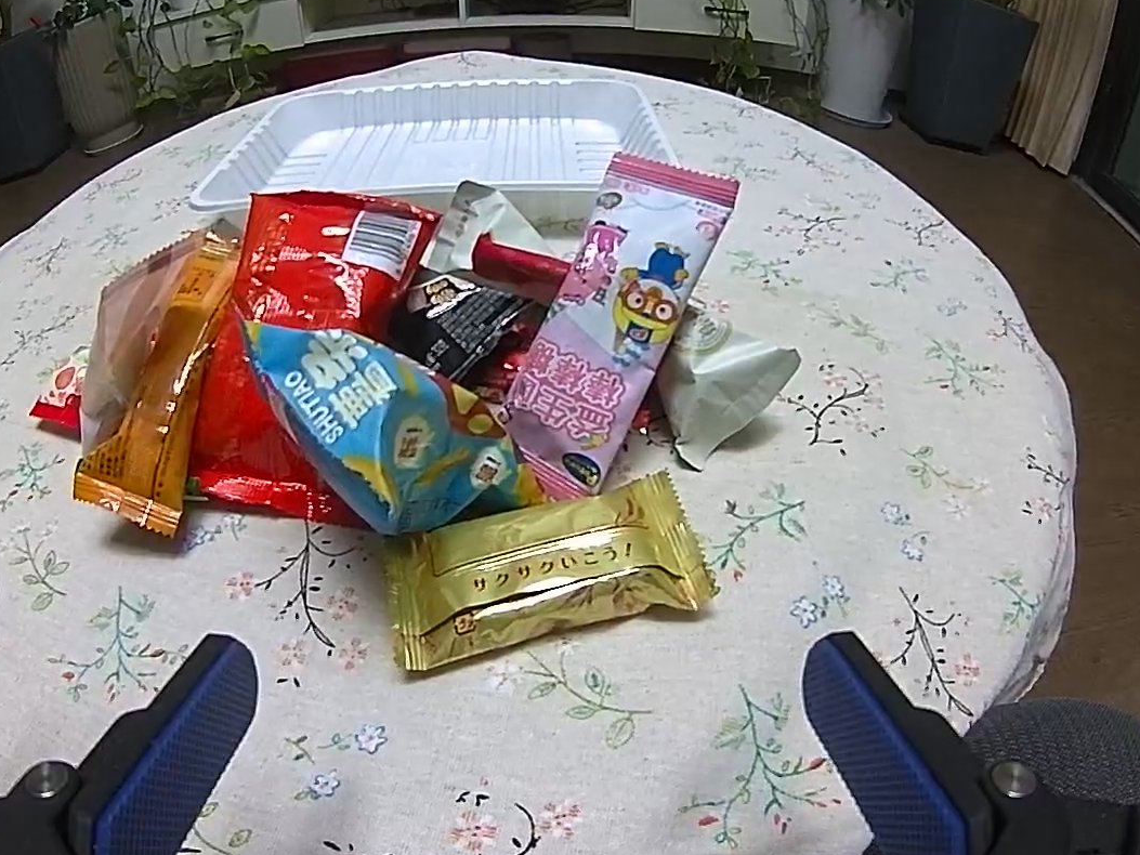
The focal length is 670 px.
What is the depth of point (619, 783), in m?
0.15
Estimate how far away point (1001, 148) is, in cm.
179.4
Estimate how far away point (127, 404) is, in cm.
19.4
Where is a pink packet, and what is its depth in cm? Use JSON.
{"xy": [655, 223], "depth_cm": 20.4}
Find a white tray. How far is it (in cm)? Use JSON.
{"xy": [553, 134], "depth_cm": 42.7}
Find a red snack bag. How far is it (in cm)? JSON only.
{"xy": [324, 257], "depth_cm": 21.4}
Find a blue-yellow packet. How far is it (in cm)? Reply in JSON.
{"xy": [403, 443], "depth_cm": 15.8}
